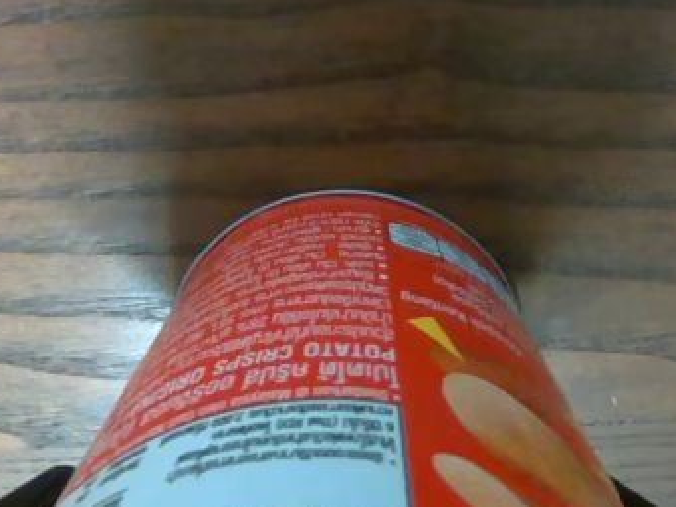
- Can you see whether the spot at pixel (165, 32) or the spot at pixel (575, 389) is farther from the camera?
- The spot at pixel (575, 389).
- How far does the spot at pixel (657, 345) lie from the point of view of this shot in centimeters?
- 12.2 cm.
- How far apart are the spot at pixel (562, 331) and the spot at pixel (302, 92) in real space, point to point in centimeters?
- 6.5 cm.
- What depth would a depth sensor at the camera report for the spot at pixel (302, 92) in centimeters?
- 10.9 cm.
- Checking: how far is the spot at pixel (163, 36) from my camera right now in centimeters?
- 10.6 cm.
